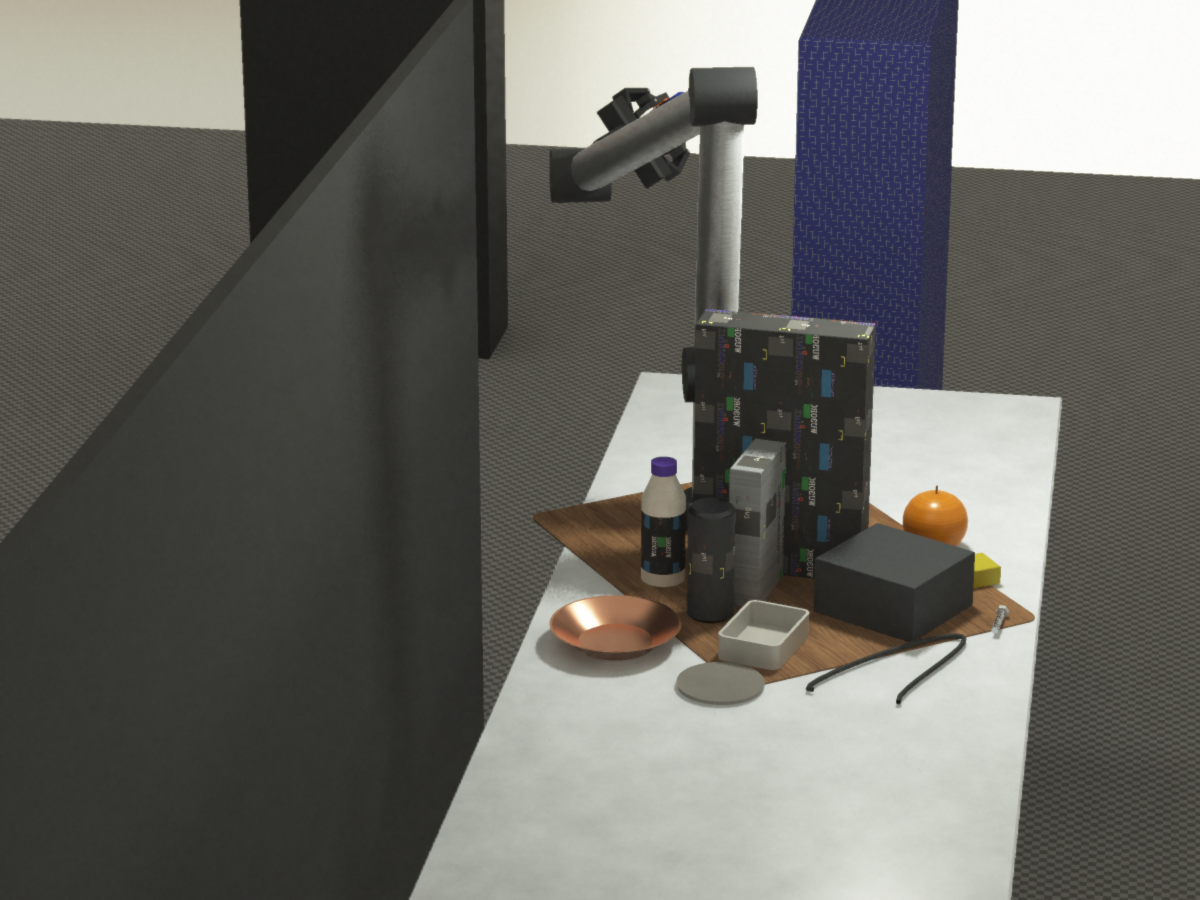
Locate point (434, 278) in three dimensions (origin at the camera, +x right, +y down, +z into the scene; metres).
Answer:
(-0.209, -0.216, 4.074)

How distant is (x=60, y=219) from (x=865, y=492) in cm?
438.3

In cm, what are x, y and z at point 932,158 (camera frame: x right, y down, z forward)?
(48.5, -42.6, 471.3)

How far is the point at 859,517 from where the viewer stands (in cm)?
368.1

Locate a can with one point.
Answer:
[710, 560]

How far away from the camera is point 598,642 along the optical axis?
3.565 meters

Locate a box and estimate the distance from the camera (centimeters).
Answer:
(894, 582), 355.7 centimeters

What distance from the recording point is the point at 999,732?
3375mm

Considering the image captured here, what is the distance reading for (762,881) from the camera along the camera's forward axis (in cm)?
309.1

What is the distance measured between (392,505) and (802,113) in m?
1.004

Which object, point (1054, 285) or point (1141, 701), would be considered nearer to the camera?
point (1141, 701)

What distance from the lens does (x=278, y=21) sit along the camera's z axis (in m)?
6.651

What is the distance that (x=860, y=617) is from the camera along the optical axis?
11.816 ft

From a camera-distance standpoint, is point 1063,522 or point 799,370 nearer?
point 799,370

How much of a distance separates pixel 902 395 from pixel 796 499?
0.610 metres

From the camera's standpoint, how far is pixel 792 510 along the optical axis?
3.699 metres

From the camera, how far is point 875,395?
426.3cm

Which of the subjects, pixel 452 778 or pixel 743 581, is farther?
pixel 452 778

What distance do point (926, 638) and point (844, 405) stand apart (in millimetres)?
281
